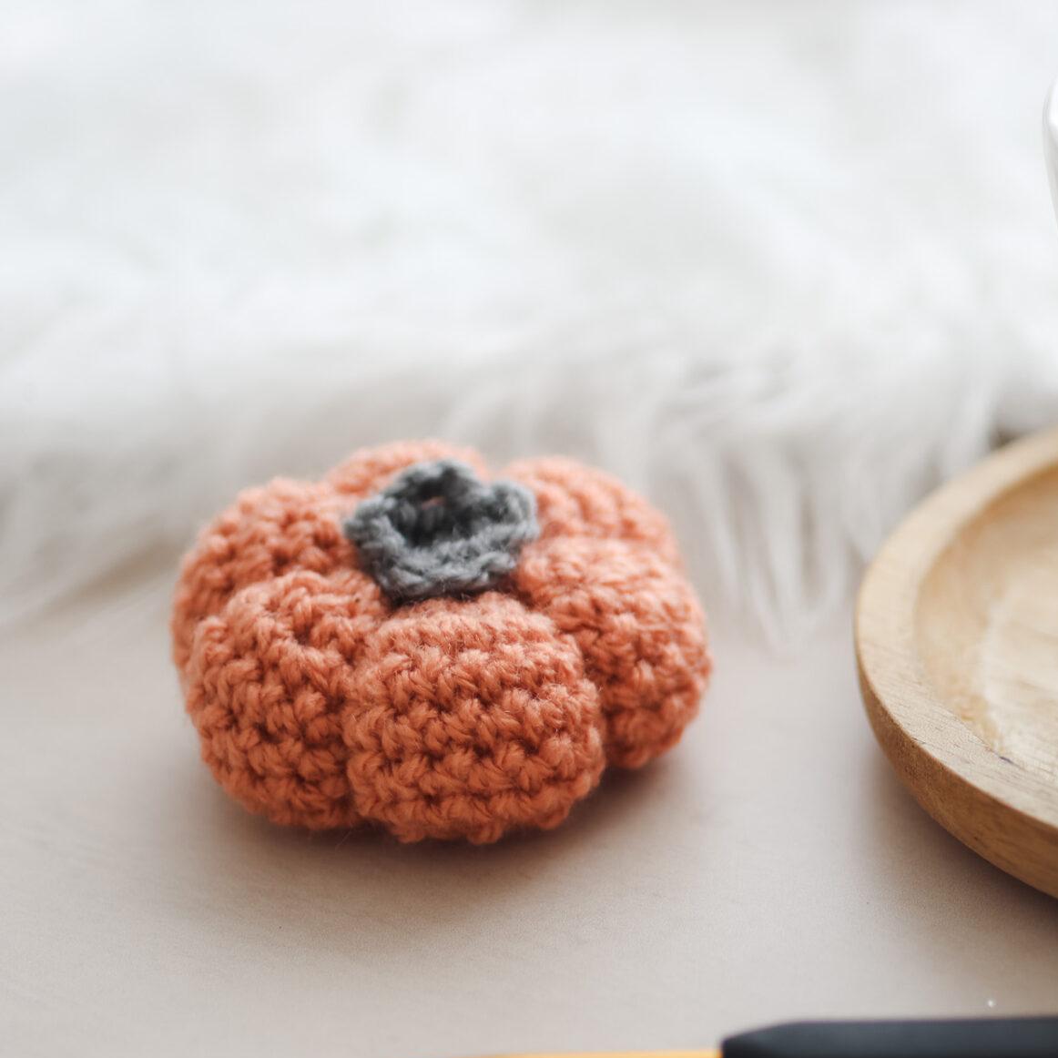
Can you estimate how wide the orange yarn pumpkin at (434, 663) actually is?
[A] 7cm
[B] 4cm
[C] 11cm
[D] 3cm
A

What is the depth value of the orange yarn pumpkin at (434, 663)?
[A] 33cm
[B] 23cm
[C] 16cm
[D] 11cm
A

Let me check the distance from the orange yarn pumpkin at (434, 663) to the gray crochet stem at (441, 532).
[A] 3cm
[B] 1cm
A

